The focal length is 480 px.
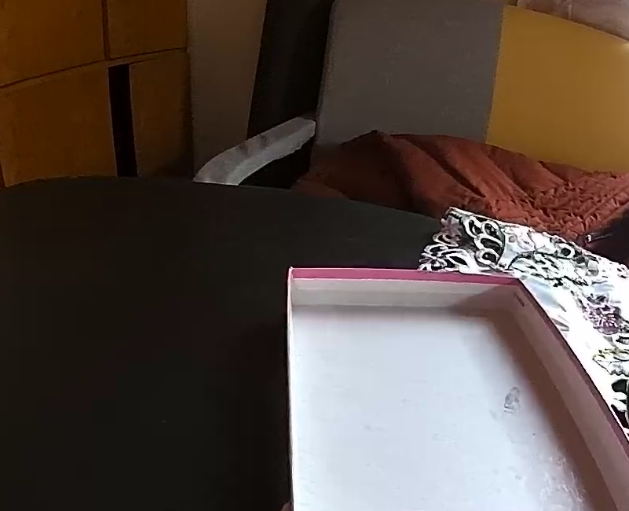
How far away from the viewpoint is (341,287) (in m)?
0.360

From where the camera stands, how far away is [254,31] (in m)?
1.345

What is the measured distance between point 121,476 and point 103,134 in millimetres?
1062

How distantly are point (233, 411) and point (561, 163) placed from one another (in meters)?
0.881

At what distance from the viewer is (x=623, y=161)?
88.0cm

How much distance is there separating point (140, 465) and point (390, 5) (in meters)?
1.087

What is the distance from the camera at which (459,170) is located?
31.65 inches

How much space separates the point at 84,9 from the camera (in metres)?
0.930

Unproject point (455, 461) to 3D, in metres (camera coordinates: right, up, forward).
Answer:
(0.078, -0.107, 0.234)

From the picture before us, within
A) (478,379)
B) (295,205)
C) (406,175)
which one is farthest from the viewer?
(406,175)

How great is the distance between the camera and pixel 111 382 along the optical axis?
0.934ft

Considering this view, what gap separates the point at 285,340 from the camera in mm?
332

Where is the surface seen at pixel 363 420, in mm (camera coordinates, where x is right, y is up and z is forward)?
(28, -92, 259)

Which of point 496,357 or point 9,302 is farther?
point 9,302

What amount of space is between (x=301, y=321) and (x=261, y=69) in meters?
1.016

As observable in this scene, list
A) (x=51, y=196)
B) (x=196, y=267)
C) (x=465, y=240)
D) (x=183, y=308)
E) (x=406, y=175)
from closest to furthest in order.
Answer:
(x=183, y=308), (x=196, y=267), (x=465, y=240), (x=51, y=196), (x=406, y=175)

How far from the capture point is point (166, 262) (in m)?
0.431

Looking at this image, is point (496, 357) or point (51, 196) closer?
point (496, 357)

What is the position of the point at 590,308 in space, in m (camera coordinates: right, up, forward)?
(0.268, -0.035, 0.416)

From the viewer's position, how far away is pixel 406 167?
827mm

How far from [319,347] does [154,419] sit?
119 millimetres

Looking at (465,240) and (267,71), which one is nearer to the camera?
(465,240)

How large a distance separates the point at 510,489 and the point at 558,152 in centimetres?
89.2
